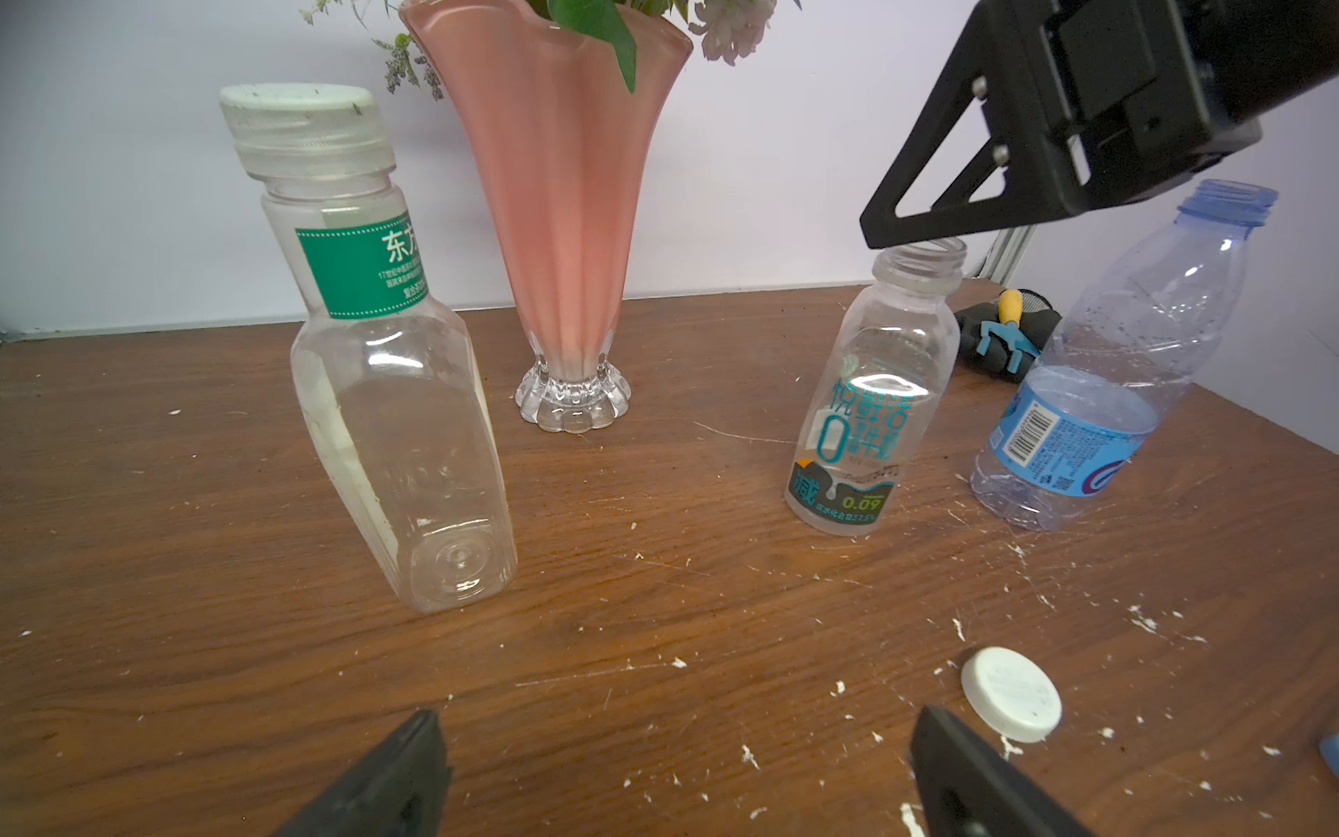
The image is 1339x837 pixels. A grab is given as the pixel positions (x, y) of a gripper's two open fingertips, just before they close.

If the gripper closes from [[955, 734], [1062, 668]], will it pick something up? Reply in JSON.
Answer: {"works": true}

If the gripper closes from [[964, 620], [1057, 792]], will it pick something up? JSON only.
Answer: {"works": true}

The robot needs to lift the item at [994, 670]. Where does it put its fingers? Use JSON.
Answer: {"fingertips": [[953, 641], [1068, 758]]}

